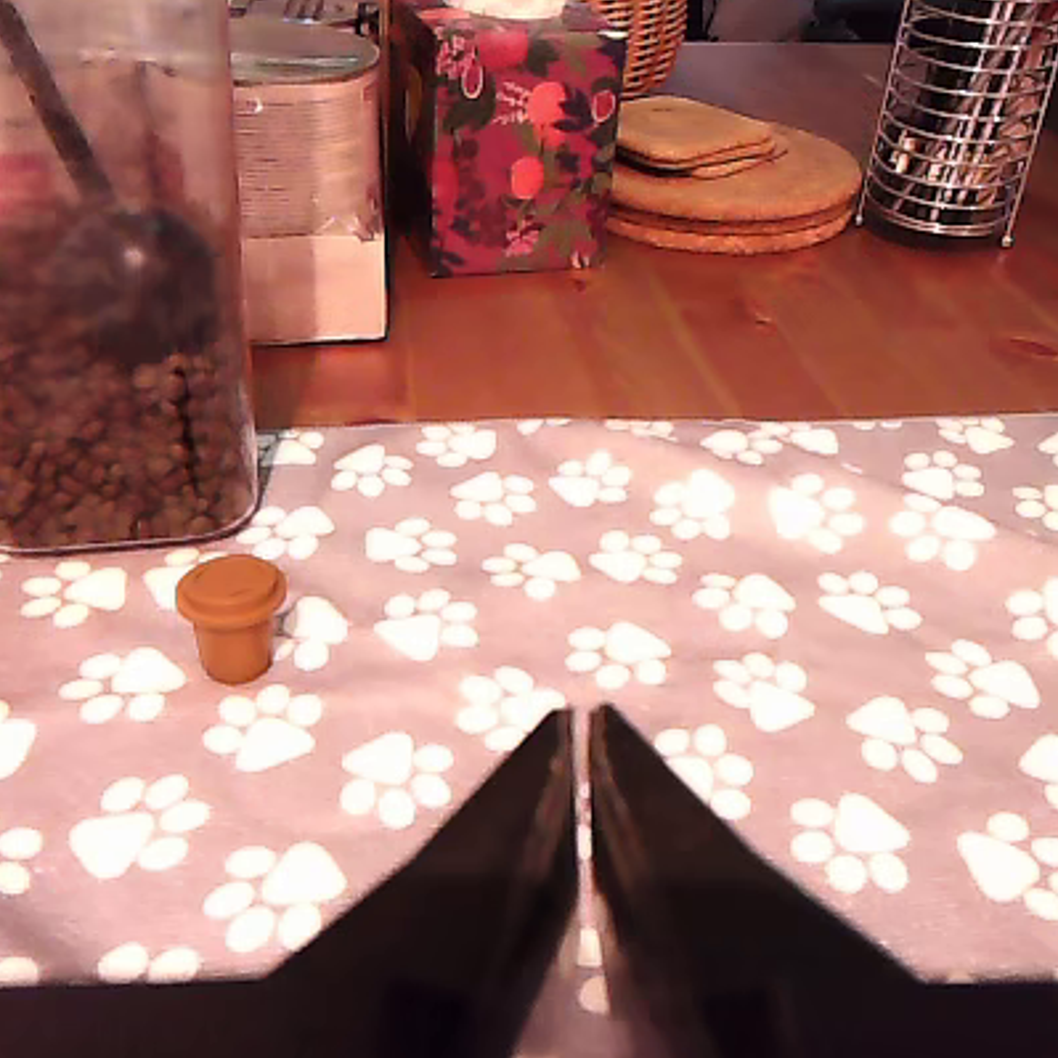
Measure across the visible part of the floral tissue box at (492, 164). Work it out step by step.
Actual size ≈ 12.2 cm
Opposite edges: (481, 271), (509, 21)
Size in pixels = √((509 − 481)² + (271 − 21)²) = 252 px
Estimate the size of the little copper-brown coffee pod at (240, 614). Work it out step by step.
Actual size ≈ 3.5 cm
Opposite edges: (217, 560), (264, 670)
Size in pixels = √((264 − 217)² + (670 − 560)²) = 120 px
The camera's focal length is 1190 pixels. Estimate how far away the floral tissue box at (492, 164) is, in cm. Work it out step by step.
Depth = focal length × actual size ÷ size in pixels = 1190 × 12.2 ÷ 252 = 57.6 cm
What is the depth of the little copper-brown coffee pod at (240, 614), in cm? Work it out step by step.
Depth = focal length × actual size ÷ size in pixels = 1190 × 3.5 ÷ 120 = 34.7 cm
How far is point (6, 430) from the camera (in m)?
0.375
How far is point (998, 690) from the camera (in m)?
0.365
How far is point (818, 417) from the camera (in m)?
0.512
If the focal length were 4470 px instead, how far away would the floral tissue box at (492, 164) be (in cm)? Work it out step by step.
Depth = focal length × actual size ÷ size in pixels = 4470 × 12.2 ÷ 252 = 216.4 cm
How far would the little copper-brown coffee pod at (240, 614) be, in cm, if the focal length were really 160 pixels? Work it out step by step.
Depth = focal length × actual size ÷ size in pixels = 160 × 3.5 ÷ 120 = 4.7 cm
